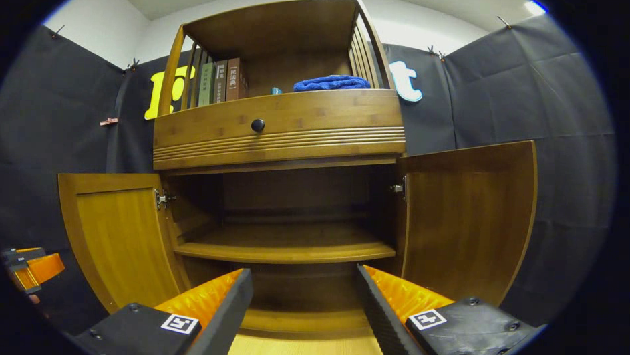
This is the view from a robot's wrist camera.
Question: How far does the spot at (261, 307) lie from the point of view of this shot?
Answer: 569 mm

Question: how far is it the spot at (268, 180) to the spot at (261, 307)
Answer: 522 mm

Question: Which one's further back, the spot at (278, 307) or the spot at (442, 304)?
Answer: the spot at (278, 307)

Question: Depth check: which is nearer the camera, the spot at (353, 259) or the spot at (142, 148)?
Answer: the spot at (353, 259)

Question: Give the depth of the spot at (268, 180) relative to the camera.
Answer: 791 mm

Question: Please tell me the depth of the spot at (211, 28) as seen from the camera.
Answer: 441 mm

